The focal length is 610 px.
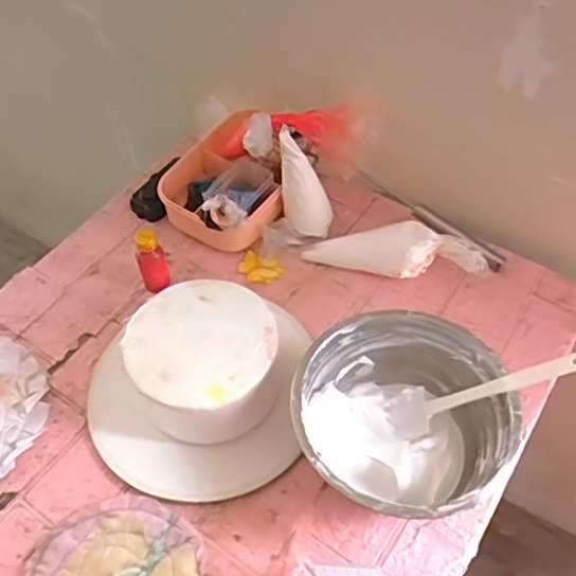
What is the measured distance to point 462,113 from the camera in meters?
0.678

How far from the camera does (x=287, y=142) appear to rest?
699mm

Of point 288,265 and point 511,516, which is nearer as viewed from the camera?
point 288,265

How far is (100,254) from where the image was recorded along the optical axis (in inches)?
30.52

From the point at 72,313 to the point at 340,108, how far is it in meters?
0.404

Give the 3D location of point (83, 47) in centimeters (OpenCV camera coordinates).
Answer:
(-34.1, -40.1, 101.1)

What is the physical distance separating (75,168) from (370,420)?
1050 mm

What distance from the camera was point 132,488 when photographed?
1.911ft

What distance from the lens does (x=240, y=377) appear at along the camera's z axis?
565 mm

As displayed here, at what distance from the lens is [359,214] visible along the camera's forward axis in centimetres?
80.5

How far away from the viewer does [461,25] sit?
619mm

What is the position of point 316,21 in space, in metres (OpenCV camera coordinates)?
(0.033, -0.318, 0.725)

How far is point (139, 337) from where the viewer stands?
59.6cm

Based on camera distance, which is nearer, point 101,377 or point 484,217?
point 101,377

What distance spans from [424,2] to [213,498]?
53.6 cm

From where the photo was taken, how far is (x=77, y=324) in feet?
2.317

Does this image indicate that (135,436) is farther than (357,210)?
No

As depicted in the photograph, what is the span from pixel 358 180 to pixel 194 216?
0.235 metres

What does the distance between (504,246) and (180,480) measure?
0.485 metres

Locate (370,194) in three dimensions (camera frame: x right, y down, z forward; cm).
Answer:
(11.1, -12.6, 81.9)

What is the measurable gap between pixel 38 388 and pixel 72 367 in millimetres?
42

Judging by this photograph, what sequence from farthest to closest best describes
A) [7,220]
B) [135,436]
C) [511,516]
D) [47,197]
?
[7,220] > [47,197] > [511,516] > [135,436]

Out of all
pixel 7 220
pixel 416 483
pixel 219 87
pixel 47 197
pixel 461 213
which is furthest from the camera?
pixel 7 220
